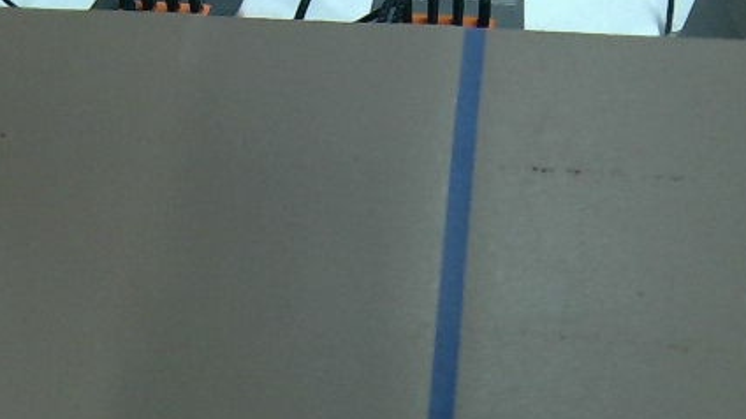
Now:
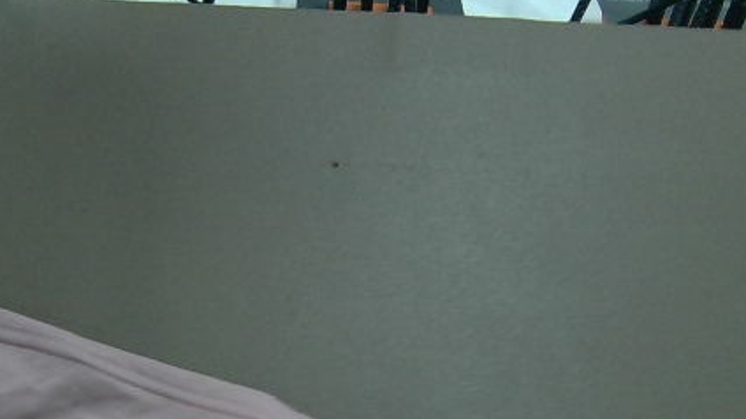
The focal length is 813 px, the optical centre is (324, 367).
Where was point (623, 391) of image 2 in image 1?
[179, 332]
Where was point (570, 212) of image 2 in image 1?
[186, 180]
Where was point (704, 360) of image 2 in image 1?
[258, 310]
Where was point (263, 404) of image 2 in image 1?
out of view
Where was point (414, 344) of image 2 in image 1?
[19, 283]
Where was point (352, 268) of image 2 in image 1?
out of view
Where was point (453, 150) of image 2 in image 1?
[104, 125]
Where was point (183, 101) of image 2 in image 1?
out of view
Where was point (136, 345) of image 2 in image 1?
out of view
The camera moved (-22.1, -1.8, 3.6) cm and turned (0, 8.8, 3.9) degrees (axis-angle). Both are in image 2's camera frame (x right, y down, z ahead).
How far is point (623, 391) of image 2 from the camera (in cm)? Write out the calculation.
In image 1: (179, 332)
Lens distortion: small
Corrected for the turn = (179, 332) rotated by (0, -8.8, -3.9) degrees = (43, 345)
Parallax in x = 43 - 623 = -580 px
Pixels from centre = 43 - 324 = -281 px
Depth = (focal length × move right - pixels from centre × move ahead) / parallax = (813 × (-22.1) - (-281) × 3.6) / (-580) = (-17967.3 - (-1011.6)) / (-580) = -16955.7 / (-580) = 29.2 cm
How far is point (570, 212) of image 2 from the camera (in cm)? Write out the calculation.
In image 1: (186, 180)
Lens distortion: small
Corrected for the turn = (186, 180) rotated by (0, -8.8, -3.9) degrees = (40, 187)
Parallax in x = 40 - 570 = -530 px
Pixels from centre = 40 - 324 = -284 px
Depth = (focal length × move right - pixels from centre × move ahead) / parallax = (813 × (-22.1) - (-284) × 3.6) / (-530) = (-17967.3 - (-1022.4)) / (-530) = -16944.9 / (-530) = 32.0 cm
